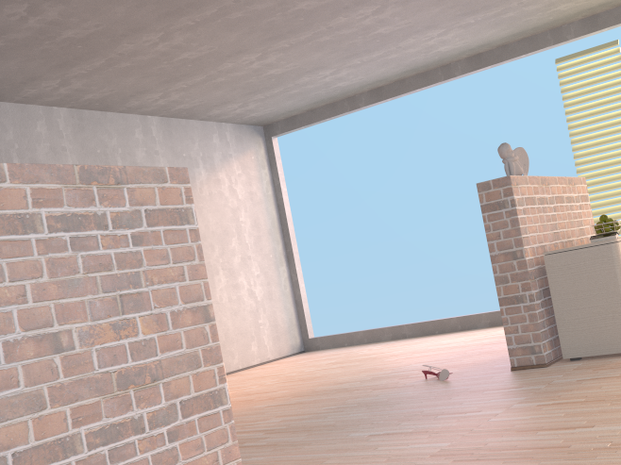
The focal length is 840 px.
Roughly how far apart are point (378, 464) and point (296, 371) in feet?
13.4

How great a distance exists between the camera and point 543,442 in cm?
276

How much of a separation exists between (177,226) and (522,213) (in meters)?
2.73

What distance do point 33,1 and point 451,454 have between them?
3363 millimetres

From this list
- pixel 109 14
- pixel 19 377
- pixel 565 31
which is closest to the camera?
pixel 19 377

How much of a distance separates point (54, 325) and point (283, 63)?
16.8 ft

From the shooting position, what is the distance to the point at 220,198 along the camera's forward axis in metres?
8.26

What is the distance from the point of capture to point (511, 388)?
4.00m

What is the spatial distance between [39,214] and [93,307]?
26cm

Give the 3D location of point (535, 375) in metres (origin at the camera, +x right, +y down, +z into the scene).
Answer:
(1.15, 0.73, 4.25)

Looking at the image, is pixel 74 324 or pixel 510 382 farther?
pixel 510 382

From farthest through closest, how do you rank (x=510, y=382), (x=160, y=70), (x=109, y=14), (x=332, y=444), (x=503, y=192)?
(x=160, y=70) > (x=109, y=14) > (x=503, y=192) > (x=510, y=382) > (x=332, y=444)

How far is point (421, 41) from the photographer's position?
6887mm

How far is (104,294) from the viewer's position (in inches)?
82.1

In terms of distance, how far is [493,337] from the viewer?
6711 mm

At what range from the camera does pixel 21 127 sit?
21.3ft

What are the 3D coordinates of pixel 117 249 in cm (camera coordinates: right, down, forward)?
(-50, 4, 215)

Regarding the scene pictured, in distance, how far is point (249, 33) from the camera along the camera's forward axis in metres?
5.88

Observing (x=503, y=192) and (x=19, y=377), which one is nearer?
(x=19, y=377)

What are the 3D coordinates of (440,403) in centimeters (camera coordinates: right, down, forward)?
(62, 81, 395)

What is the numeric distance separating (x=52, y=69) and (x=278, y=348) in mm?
3849

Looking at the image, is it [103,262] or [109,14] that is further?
[109,14]

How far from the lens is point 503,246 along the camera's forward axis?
4590 millimetres
